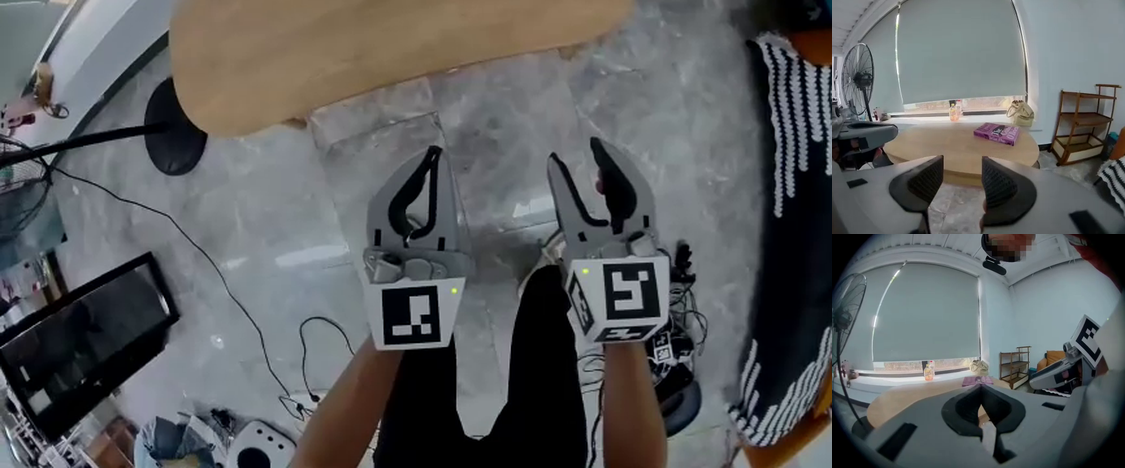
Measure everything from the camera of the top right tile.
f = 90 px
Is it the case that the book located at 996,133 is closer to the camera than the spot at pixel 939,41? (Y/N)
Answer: Y
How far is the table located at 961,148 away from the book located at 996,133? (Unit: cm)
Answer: 21.3cm
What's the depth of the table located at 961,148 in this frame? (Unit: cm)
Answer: 45.9cm
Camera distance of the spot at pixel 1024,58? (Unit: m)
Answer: 0.896m
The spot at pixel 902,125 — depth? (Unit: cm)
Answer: 103.2cm
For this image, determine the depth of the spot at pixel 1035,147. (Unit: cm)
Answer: 42.6cm
